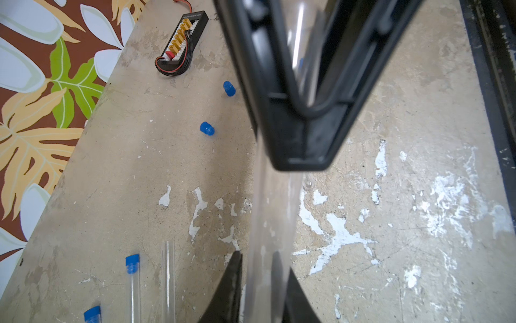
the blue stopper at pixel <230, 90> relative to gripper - left by 44mm / up by 48mm / forward by 251mm
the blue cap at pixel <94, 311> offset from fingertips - left by 222mm / down by 195mm / forward by 70mm
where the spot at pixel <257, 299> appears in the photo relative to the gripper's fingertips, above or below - below
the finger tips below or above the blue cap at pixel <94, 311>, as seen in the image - above
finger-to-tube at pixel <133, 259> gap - 245mm
